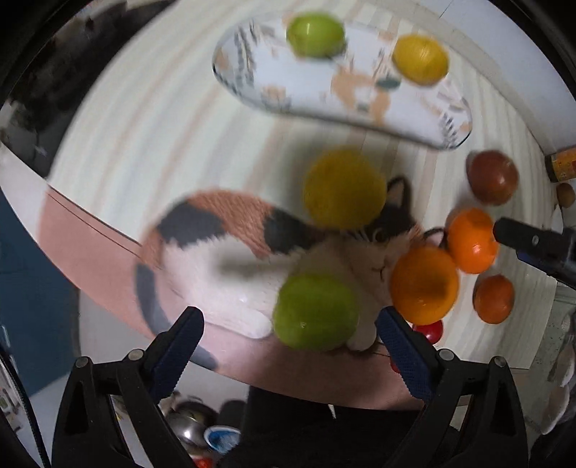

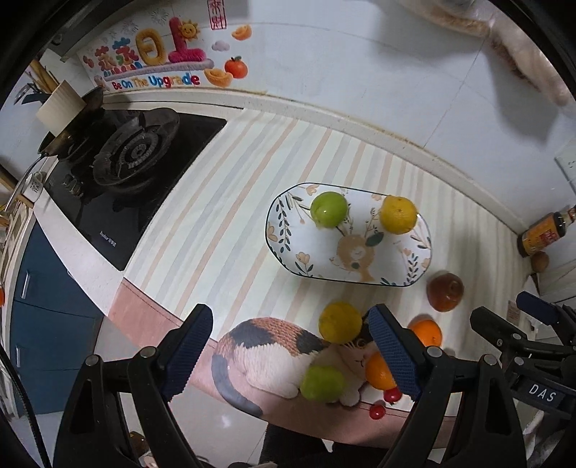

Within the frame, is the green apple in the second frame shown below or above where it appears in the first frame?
Above
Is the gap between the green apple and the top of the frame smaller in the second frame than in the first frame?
Yes
